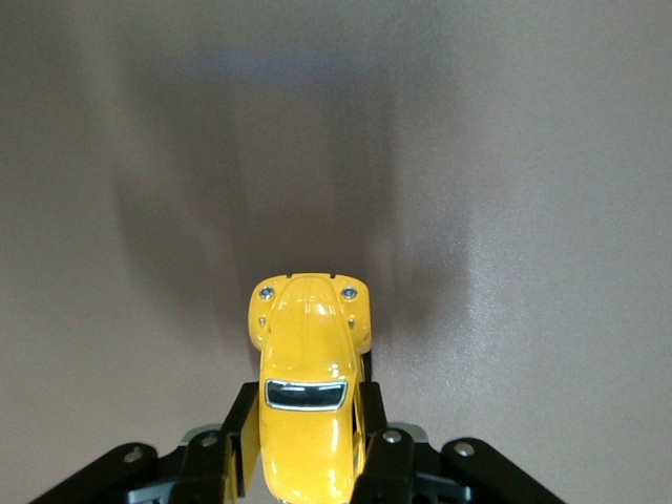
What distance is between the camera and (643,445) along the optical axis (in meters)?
0.163

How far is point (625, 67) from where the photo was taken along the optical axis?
0.134m

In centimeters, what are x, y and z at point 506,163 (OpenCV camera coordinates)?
(6.0, -3.2, 14.5)

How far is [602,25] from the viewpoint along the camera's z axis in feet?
0.434

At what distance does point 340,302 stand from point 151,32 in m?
0.121

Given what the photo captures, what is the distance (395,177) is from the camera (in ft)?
0.495

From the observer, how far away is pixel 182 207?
0.161 metres

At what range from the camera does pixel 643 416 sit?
0.527 feet

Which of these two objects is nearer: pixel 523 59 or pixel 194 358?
pixel 523 59

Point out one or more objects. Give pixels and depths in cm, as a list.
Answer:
- yellow beetle car (308,347): 14.0 cm

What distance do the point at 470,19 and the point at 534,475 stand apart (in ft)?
0.598

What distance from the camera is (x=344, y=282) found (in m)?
0.150

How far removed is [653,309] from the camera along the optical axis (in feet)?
0.495

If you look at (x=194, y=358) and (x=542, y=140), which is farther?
(x=194, y=358)

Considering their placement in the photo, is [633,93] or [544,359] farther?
[544,359]

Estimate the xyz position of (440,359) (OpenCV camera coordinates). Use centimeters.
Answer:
(4.1, 4.3, 16.5)

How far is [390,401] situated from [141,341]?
11.1cm

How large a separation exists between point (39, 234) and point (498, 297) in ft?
0.623
